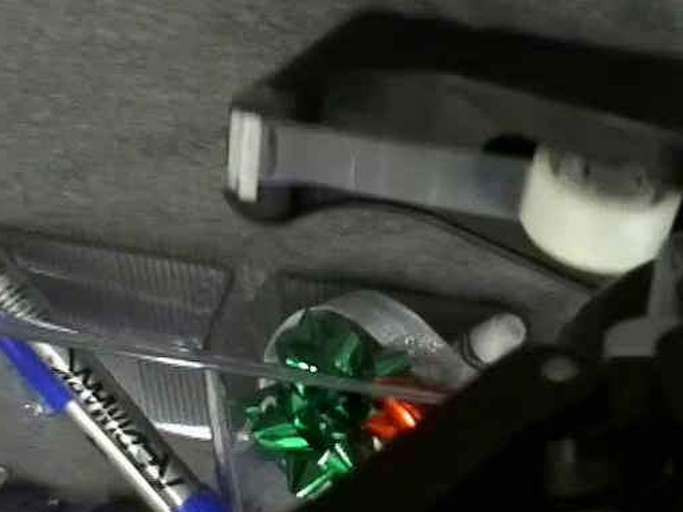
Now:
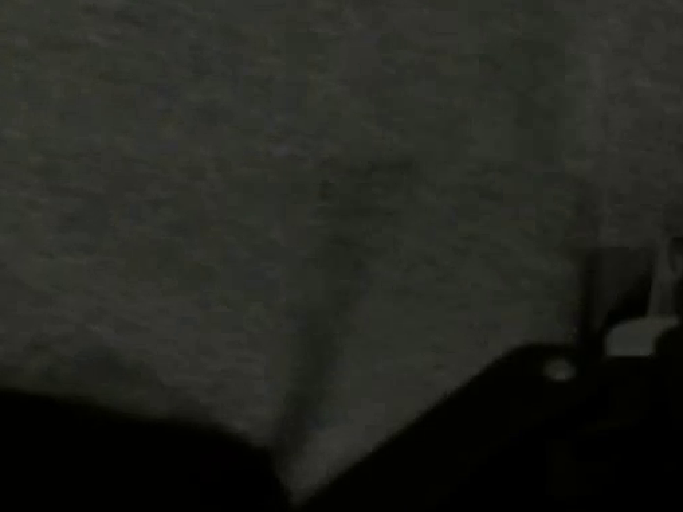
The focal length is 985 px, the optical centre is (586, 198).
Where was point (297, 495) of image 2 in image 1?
on the gripper
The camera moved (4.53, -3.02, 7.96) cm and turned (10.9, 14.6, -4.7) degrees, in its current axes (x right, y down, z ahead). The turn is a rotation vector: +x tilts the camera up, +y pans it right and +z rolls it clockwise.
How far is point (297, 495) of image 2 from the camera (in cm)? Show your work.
Same point in image 1: it moves with the camera, so can't triangulate
Estimated depth ≈ 9.5 cm
